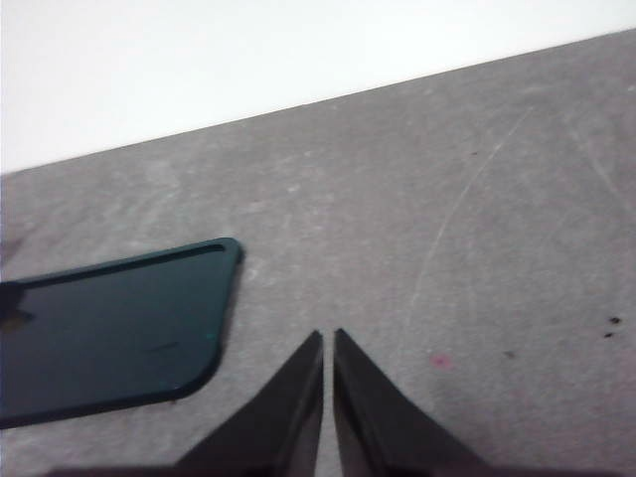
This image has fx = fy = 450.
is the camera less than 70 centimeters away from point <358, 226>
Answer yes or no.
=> Yes
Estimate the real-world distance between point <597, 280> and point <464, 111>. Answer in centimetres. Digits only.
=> 30.8
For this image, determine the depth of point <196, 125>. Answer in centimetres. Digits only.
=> 68.9
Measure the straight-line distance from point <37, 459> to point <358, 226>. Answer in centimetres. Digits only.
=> 26.7
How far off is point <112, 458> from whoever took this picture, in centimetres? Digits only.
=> 24.5
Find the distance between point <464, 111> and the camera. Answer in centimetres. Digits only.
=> 52.7
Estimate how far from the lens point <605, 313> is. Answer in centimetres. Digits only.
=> 25.2
